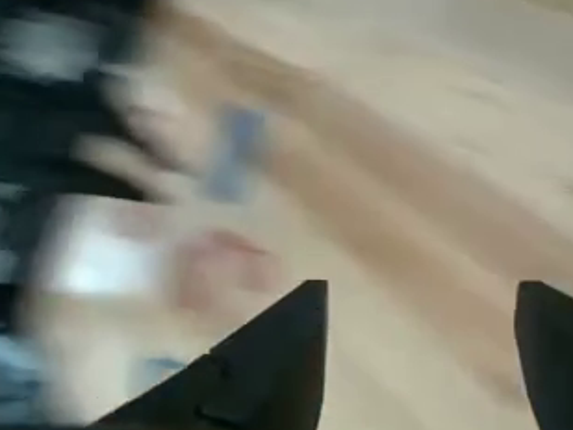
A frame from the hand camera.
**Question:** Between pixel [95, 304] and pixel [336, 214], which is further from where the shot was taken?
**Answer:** Pixel [95, 304]

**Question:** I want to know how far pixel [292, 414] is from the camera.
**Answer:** 8.0 centimeters

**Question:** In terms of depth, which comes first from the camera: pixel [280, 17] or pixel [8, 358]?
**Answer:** Pixel [280, 17]

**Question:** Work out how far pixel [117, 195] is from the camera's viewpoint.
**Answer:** 44.6 centimeters

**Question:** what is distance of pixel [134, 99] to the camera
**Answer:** 62.9 centimeters

